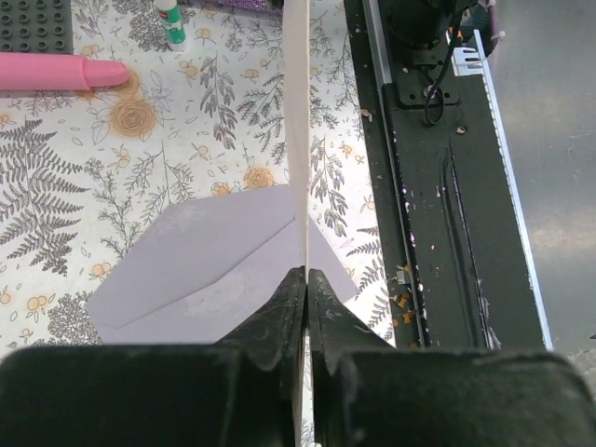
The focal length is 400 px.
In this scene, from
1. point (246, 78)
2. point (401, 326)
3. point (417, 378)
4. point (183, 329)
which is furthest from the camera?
point (246, 78)

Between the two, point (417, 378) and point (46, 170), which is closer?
point (417, 378)

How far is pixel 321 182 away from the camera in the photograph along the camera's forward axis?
0.409 m

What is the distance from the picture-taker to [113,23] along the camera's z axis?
0.427 m

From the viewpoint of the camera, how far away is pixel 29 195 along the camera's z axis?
381 mm

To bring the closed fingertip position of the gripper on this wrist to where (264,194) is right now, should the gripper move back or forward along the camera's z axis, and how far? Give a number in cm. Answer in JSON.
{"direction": "forward", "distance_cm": 25.1}

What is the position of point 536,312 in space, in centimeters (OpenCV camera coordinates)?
(24.3, 9.0, 39.5)

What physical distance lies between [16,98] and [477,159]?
0.474 metres

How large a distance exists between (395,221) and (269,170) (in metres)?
0.142

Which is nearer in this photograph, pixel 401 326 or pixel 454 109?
pixel 401 326

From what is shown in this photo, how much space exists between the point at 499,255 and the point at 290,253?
0.217m

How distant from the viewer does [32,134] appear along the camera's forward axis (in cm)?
39.3

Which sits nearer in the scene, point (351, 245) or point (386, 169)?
point (351, 245)

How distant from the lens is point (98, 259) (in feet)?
1.224

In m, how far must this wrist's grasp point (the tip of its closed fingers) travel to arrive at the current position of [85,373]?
0.118

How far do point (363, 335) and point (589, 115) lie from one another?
516mm

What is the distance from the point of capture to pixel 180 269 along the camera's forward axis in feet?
1.234

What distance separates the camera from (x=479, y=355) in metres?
0.033

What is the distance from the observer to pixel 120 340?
359 millimetres

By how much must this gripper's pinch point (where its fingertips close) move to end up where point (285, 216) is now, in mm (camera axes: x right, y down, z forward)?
(-15, -27, 248)

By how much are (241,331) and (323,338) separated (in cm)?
1.9

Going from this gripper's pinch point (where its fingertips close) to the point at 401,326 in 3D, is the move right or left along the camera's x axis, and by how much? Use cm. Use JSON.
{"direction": "right", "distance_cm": 10.0}

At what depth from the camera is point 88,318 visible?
0.361 metres

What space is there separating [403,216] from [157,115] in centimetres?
27.2

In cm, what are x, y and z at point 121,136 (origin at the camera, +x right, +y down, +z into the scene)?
(-17.4, -8.6, 40.1)

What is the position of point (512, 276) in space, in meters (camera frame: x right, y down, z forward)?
(0.221, 0.054, 0.401)

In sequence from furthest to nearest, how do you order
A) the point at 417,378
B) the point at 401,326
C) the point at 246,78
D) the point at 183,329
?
the point at 246,78
the point at 401,326
the point at 183,329
the point at 417,378
